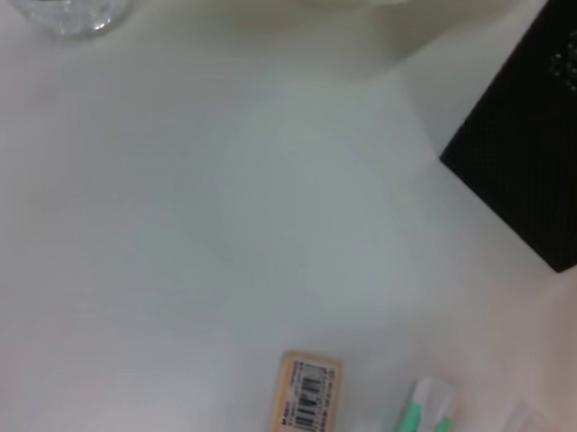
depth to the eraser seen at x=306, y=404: 20.2cm
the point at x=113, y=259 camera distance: 22.4cm
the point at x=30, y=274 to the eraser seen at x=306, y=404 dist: 12.1cm
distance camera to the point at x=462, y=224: 23.8cm
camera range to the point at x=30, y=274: 22.0cm
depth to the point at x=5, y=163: 23.6cm
